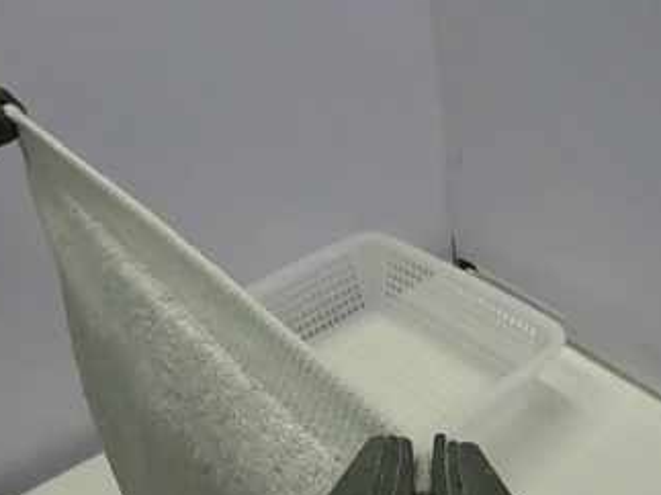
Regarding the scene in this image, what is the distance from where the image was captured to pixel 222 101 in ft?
2.971

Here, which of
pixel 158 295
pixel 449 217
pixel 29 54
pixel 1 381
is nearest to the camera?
pixel 158 295

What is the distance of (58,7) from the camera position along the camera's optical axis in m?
0.784

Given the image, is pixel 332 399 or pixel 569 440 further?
pixel 569 440

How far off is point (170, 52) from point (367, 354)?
41.6 centimetres

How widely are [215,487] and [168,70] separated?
29.07 inches

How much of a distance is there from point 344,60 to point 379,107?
0.080 metres

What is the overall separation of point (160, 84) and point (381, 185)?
327 mm

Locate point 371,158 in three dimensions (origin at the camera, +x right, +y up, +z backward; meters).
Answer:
(0.054, 0.111, -1.047)

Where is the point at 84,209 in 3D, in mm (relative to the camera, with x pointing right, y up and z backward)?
(-73, 11, -256)

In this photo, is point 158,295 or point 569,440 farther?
point 569,440

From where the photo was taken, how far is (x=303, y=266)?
1.018 m

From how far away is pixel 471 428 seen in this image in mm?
778

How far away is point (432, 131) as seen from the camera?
108.7cm

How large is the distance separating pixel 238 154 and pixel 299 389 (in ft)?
2.621

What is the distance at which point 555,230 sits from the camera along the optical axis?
0.971 metres

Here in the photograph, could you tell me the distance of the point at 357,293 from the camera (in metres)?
1.071

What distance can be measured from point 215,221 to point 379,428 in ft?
2.703

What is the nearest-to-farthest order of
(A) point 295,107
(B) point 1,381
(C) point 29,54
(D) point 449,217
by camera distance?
(C) point 29,54, (B) point 1,381, (A) point 295,107, (D) point 449,217

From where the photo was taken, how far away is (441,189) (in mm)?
1134

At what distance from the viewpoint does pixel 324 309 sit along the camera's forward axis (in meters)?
1.047

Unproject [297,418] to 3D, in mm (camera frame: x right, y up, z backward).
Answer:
(-6, -34, -159)
